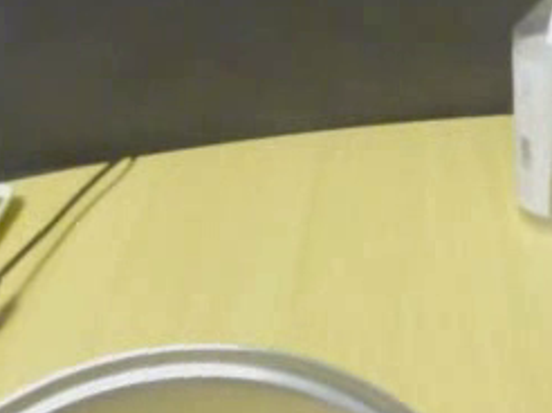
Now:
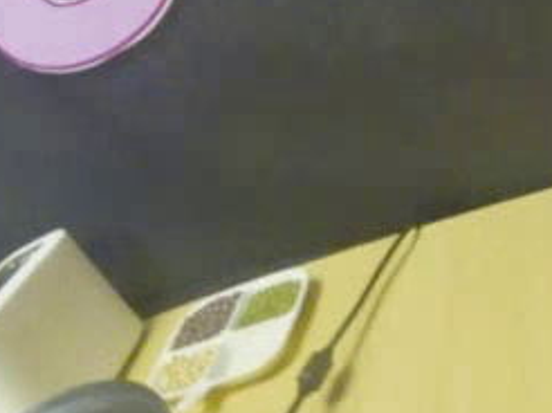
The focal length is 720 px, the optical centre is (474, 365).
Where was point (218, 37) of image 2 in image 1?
out of view
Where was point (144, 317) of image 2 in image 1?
out of view
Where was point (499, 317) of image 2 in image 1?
[166, 270]
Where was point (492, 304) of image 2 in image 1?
[165, 254]
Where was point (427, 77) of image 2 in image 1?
[168, 8]
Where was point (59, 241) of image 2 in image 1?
out of view
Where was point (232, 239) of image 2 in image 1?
out of view
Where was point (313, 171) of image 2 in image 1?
[38, 90]
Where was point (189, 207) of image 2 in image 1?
out of view
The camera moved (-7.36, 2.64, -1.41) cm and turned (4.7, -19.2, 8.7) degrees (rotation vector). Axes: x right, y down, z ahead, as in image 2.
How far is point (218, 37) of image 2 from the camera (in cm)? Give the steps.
Match in image 1: out of view, so can't triangulate
Depth ~ 53.6 cm
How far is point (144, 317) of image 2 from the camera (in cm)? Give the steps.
Match in image 1: out of view, so can't triangulate
Depth ~ 76.5 cm
